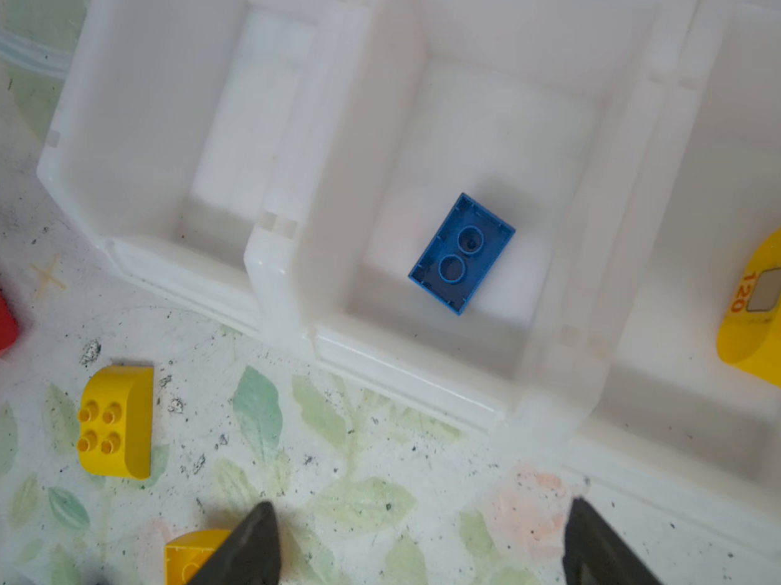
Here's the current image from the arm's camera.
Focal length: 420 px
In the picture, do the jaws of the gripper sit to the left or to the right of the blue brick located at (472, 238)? left
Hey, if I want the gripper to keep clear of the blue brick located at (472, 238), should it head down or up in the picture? down
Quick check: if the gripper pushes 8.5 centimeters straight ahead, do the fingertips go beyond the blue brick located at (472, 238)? no
